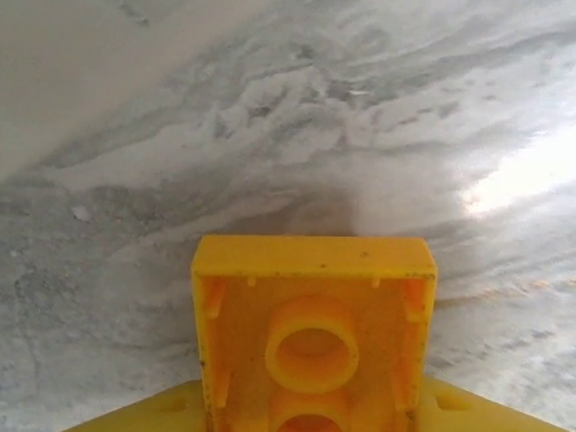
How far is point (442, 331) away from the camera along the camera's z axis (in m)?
0.094

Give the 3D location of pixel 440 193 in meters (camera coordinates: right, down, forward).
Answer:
(0.024, -0.004, 0.083)

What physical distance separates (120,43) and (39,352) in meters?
0.059

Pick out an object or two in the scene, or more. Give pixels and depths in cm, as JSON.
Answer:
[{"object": "glossy yellow brick", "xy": [313, 362], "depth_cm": 7.8}, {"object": "white tray", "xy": [0, 56], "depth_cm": 7.5}]

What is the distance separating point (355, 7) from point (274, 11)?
0.011m

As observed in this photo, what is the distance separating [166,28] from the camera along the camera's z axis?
7.4 cm

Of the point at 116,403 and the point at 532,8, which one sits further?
the point at 116,403

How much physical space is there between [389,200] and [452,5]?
3.0cm

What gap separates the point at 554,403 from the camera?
0.327 feet

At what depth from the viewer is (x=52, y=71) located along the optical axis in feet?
0.251

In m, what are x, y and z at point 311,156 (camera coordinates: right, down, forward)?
(0.004, -0.009, 0.081)

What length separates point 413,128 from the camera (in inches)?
3.11

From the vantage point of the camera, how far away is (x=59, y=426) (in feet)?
0.343

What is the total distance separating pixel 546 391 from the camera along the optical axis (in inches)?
3.88

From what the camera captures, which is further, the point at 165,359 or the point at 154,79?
the point at 165,359

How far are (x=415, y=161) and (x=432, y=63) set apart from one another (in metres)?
0.015

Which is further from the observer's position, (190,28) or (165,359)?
(165,359)

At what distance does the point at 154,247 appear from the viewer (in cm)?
8.8
